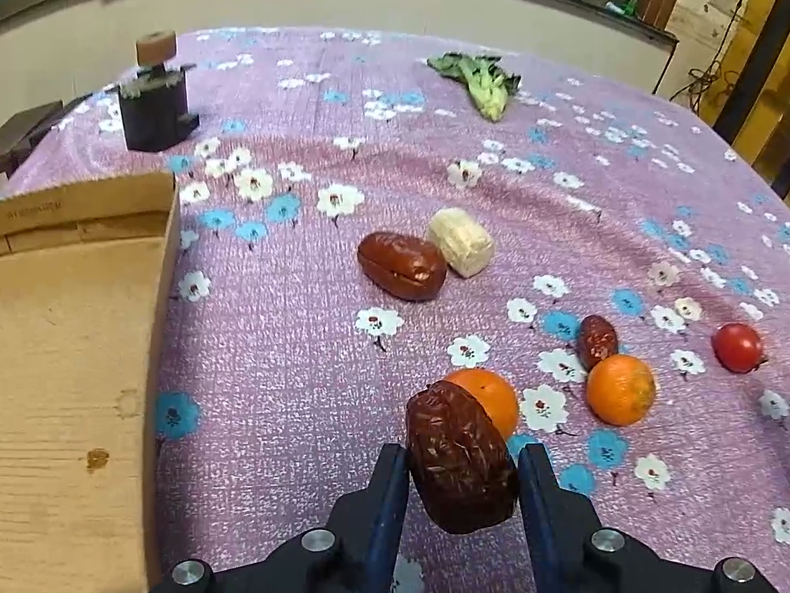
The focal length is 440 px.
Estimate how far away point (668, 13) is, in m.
1.02
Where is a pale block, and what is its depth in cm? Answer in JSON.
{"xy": [460, 242], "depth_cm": 22.2}
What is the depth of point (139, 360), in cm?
15.7
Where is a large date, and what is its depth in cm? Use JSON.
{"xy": [402, 266], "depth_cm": 20.2}
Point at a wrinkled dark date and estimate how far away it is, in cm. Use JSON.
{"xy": [460, 465], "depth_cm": 11.1}
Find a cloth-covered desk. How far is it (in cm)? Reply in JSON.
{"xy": [341, 375], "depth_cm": 18.2}
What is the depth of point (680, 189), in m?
0.40
